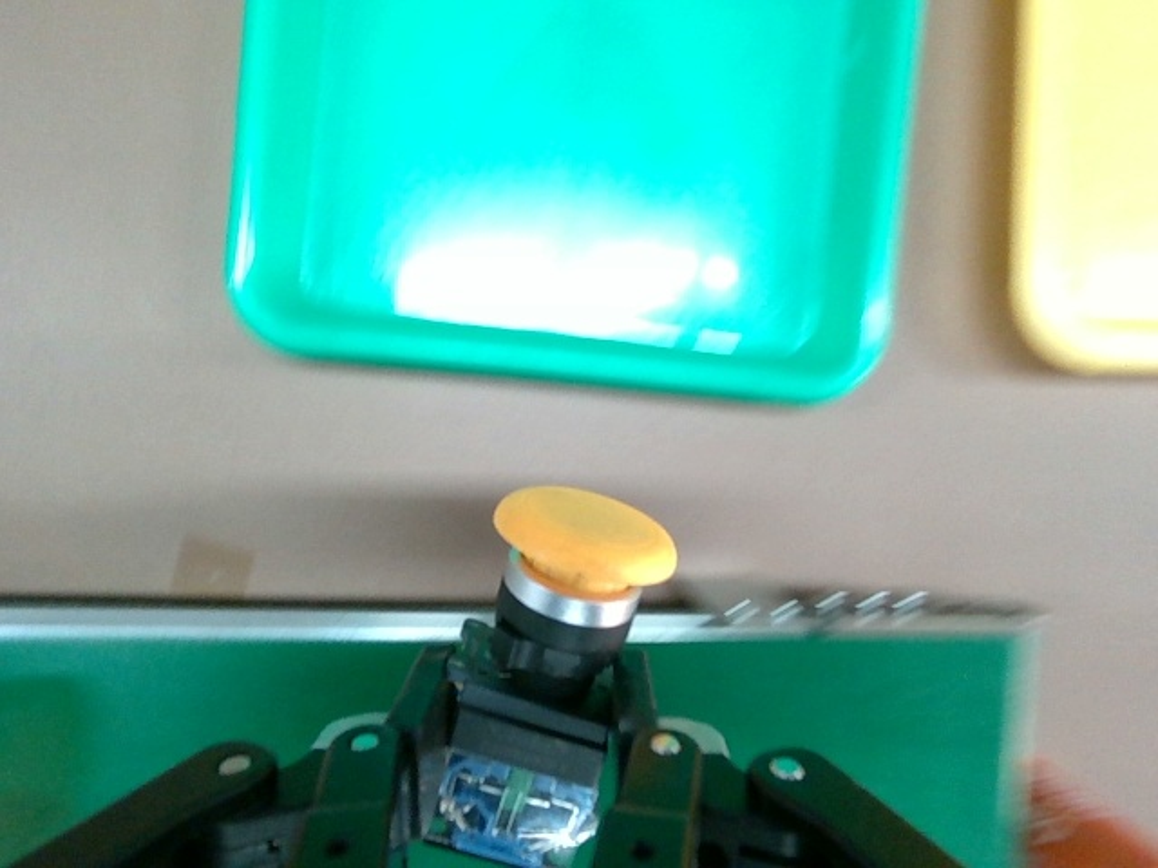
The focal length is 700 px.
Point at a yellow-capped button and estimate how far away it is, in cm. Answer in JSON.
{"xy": [585, 543], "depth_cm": 14.3}
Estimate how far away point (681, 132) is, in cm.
29.0
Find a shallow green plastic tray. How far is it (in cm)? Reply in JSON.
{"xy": [641, 194], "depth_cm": 29.0}
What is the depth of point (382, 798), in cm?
10.1
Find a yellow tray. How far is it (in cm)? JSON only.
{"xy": [1088, 67], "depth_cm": 30.0}
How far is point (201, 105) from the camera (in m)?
0.28
